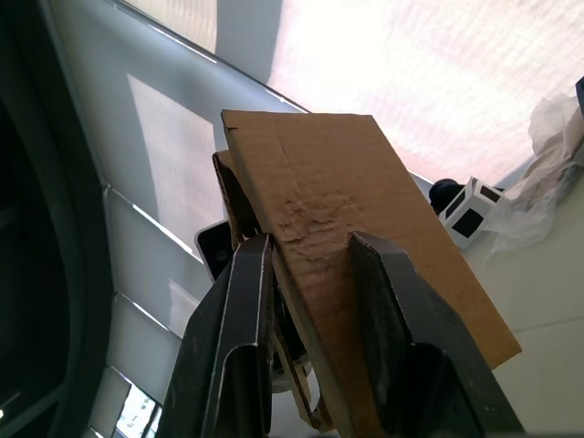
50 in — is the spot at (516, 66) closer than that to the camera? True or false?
True
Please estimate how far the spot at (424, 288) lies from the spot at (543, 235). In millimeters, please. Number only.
485
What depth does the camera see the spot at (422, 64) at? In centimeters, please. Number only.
83.7
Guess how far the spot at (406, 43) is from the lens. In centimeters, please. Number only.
82.3
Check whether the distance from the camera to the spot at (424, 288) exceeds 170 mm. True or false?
False
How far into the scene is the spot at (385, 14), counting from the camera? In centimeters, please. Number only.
80.3
